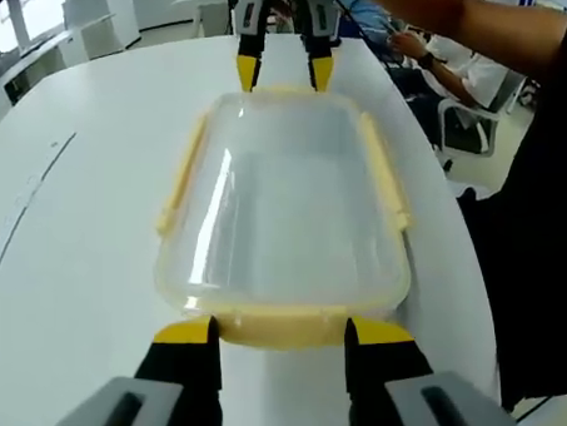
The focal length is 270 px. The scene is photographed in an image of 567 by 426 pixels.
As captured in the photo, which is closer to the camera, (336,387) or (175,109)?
(336,387)

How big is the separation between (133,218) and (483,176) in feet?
6.263

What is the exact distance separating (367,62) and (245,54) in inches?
15.33

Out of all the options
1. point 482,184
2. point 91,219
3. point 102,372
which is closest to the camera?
point 102,372

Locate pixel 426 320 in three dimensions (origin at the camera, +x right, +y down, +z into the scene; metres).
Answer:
(0.119, 0.091, 0.185)

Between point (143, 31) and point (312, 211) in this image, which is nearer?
point (312, 211)

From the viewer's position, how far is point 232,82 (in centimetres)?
41.5

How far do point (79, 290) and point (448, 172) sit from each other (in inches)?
68.20

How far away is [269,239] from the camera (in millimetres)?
231

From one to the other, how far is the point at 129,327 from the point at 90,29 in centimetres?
425.1

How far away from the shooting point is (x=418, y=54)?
70.0 cm

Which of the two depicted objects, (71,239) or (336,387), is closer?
(336,387)

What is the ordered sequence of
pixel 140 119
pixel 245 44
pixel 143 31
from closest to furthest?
pixel 245 44 < pixel 140 119 < pixel 143 31

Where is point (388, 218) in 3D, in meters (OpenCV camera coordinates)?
(0.062, 0.004, 0.148)

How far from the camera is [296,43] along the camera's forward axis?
55.0cm

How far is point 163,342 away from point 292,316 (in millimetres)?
57

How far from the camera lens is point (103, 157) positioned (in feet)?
0.995

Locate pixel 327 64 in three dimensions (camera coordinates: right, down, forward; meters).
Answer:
(0.043, -0.143, 0.225)

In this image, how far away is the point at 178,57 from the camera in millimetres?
520

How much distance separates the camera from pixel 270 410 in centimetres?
14.9

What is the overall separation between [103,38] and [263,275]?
4.279 m

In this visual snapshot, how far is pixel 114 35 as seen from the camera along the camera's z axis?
2535 millimetres

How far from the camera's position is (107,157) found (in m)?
0.303
